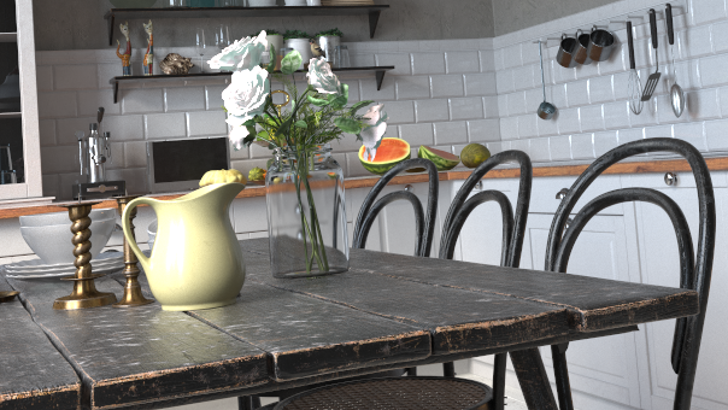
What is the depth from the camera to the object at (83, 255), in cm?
163.5
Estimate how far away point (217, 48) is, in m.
4.896
